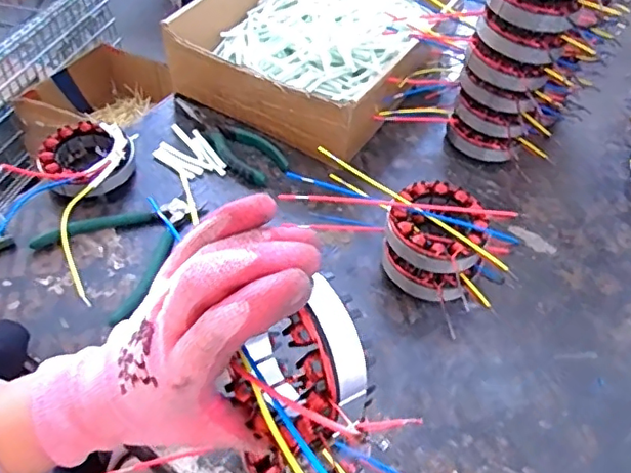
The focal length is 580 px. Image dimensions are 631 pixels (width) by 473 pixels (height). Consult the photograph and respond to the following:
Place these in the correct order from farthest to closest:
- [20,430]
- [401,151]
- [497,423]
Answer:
[401,151] > [497,423] > [20,430]

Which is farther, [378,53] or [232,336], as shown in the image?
[378,53]

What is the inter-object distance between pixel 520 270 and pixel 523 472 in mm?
184

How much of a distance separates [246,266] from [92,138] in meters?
0.417

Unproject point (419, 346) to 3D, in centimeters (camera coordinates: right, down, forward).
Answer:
(8.6, 8.9, 48.3)

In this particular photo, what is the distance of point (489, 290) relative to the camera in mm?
517

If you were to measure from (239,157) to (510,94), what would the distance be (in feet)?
0.926

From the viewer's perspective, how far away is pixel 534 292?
525 mm

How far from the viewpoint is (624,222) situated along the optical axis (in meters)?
0.596

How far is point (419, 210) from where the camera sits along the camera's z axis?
1.607ft

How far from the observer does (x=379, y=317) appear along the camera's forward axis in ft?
1.642

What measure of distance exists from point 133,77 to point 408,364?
99.9cm

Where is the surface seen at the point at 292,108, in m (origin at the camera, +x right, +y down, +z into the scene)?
(-0.023, -0.131, 0.580)

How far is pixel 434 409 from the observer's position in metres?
0.452

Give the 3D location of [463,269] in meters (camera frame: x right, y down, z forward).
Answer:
(0.123, 0.026, 0.480)

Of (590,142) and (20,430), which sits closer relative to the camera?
(20,430)

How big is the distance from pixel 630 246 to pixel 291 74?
0.406 m

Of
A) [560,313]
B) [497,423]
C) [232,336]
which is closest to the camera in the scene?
[232,336]

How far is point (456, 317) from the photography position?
0.496 metres

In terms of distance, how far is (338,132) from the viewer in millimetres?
574

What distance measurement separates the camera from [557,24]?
0.500 m

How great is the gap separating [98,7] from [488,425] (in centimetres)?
121.5

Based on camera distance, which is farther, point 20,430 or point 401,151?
point 401,151
